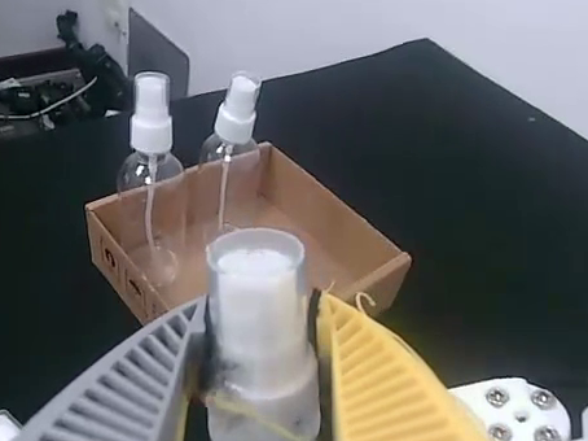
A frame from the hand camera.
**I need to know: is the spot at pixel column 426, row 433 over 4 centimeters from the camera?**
yes

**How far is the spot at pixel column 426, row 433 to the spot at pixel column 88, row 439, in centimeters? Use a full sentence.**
The distance from the spot at pixel column 426, row 433 to the spot at pixel column 88, row 439 is 5.0 centimeters.

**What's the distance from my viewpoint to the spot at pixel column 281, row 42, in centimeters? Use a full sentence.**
The spot at pixel column 281, row 42 sits 101.4 centimeters from the camera.

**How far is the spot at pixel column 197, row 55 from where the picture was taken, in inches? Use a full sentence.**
From the lens, the spot at pixel column 197, row 55 is about 49.5 inches away.

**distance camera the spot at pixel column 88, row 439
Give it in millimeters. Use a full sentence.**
The spot at pixel column 88, row 439 lies at roughly 86 millimeters from the camera.

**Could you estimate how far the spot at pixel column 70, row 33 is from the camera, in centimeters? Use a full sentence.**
Measured from the camera, the spot at pixel column 70, row 33 is 176.5 centimeters away.

